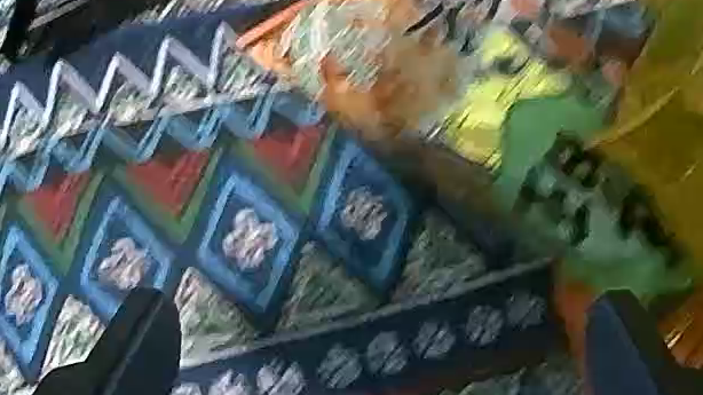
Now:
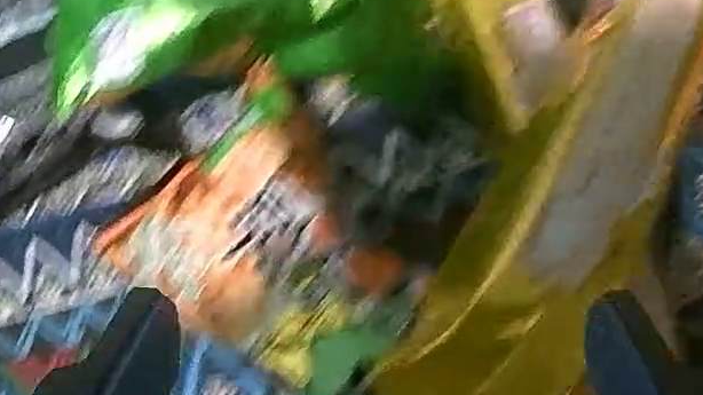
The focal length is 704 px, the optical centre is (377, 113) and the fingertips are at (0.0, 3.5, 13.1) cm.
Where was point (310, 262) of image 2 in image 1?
[508, 30]
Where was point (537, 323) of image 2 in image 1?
out of view
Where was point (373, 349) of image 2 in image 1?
[575, 122]
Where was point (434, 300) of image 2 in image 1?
[639, 75]
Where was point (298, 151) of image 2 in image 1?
out of view
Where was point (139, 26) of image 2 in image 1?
out of view
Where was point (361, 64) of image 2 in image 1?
out of view
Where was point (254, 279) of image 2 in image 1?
[441, 53]
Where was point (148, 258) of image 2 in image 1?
[309, 45]
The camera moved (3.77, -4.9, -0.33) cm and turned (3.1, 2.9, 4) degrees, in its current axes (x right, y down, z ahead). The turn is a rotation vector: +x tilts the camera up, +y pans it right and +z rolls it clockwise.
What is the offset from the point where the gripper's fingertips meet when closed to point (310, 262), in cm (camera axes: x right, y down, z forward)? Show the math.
In image 1: (508, 30)
Lens distortion: small
With the camera's turn undone = (508, 30) rotated by (-3.1, -2.9, -4) degrees = (466, 61)
Shift in y = 61 − 262 = -201 px
Pixels from centre = 61 − 113 = -52 px
Depth = (focal length × move down − pixels from centre × move ahead) ÷ shift = (704 × (-4.9) − (-52) × (-0.33)) ÷ (-201) = (-3449.6 − 17.16) ÷ (-201) = -3466.76 ÷ (-201) = 17.2 cm
Right of the camera = (x − centre x) × depth ÷ focal length = (310 − 377) × 17.2 ÷ 704 = -1.6 cm
Down from the camera = (y − centre y) × depth ÷ focal length = (262 − 113) × 17.2 ÷ 704 = 3.6 cm
From the fingertips = (right, down, depth) − fingertips = (-1.6, 3.6, 17.2) − (0.0, 3.5, 13.1) = (-1.6, 0.1, 4.1) cm
Between the fingers? no
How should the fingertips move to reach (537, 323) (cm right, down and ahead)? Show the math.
In image 1: out of view, so can't triangulate
Estimated depth ≈ 14.2 cm
Right of the camera ≈ 3.4 cm
Down from the camera ≈ 4.5 cm
From the fingertips = (right, down, depth) − fingertips = (3.4, 4.5, 14.2) − (0.0, 3.5, 13.1) = (3.4, 1.0, 1.1) cm
Between the fingers? maybe
